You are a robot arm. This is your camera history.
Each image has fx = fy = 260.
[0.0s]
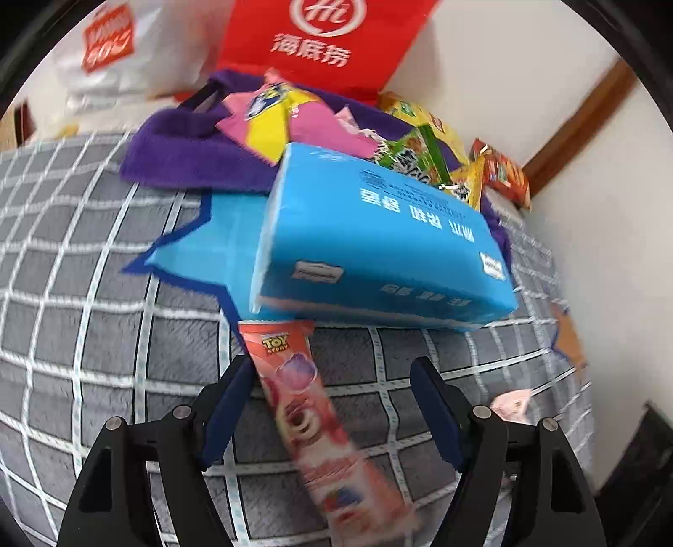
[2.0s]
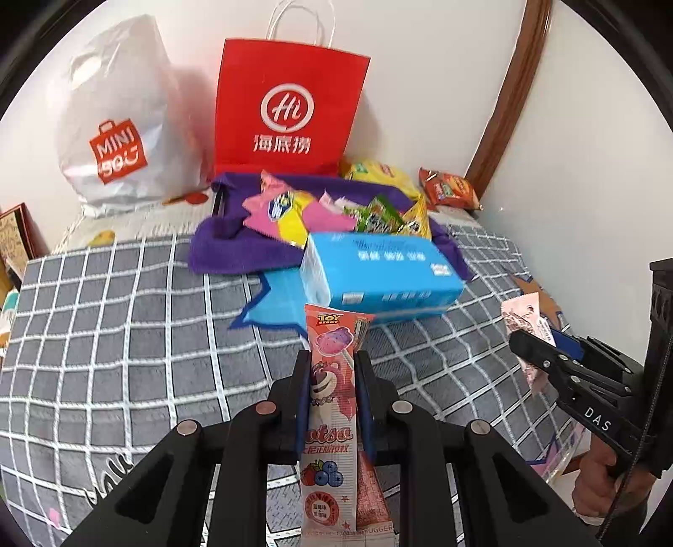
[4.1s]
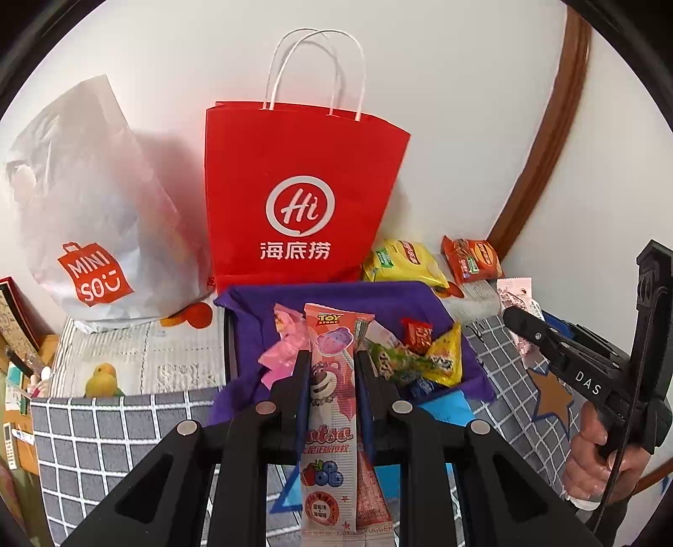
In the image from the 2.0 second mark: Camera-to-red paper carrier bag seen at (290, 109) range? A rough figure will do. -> 13 inches, roughly.
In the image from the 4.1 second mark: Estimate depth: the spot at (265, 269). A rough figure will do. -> I'd say 14 inches.
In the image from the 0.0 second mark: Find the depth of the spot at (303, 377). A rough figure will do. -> About 5 inches from the camera.
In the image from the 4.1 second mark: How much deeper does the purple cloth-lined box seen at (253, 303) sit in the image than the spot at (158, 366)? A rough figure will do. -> 4 inches, approximately.
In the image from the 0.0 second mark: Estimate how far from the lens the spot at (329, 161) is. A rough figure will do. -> Close to 5 inches.
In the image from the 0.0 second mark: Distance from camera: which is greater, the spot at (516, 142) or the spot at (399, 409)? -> The spot at (516, 142) is more distant.
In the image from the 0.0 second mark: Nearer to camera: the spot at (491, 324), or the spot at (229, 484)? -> That's the spot at (229, 484).
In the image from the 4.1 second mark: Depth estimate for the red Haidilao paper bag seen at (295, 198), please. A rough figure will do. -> It's 11 inches away.
